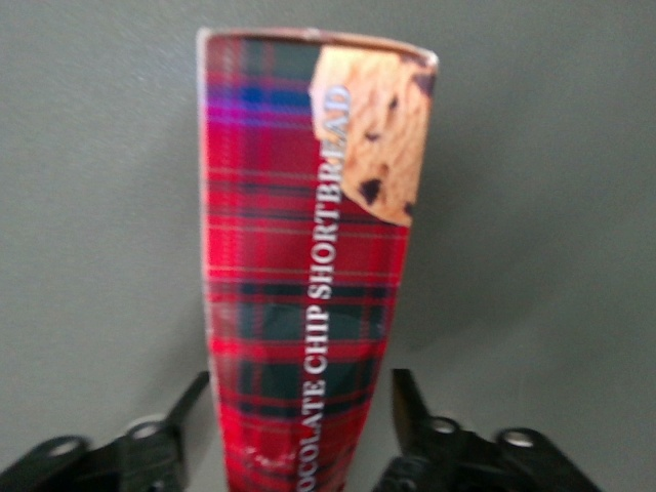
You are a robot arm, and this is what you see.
How far off is the dark-red plaid box at (297, 235) from whoever took this picture? Report lengths in cm. Digits only.
9.6
Is the point at (79, 426) set back farther from the camera than the point at (201, 104)? Return a boolean.
True
Estimate the camera's range to the point at (544, 463). Report lengths in cm. Digits only.
9.1
